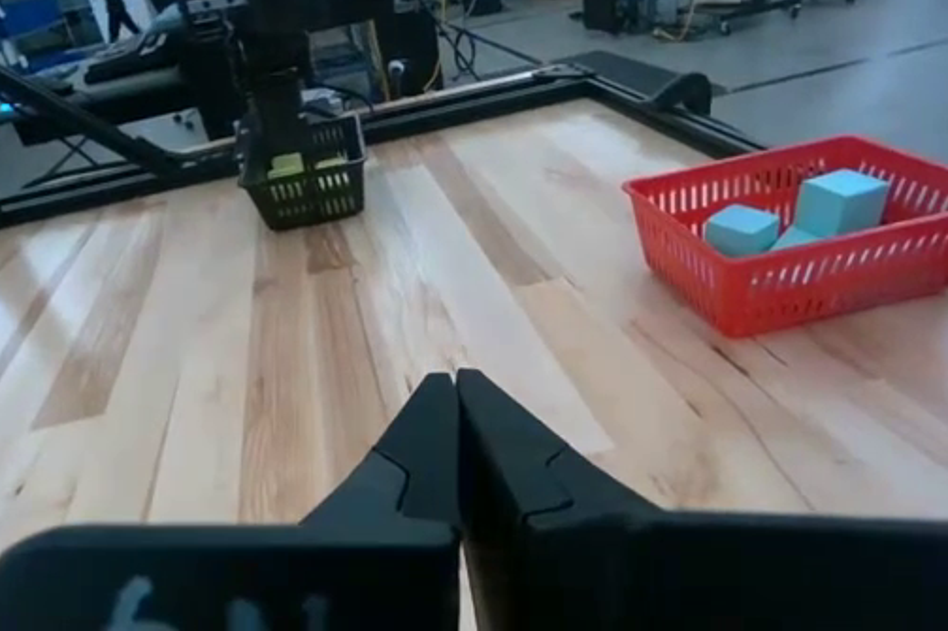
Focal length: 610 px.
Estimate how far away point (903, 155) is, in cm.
33.9
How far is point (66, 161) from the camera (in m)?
0.875
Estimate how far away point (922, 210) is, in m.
0.331
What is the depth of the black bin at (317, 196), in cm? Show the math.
True size ~ 10.6 cm
Edge pixels: (243, 187), (365, 163)
Apparent size = sqrt((365 - 243)**2 + (187 - 163)**2) = 124 px
Depth = focal length * true size / apparent size = 610 * 10.6 / 124 = 52.1 cm
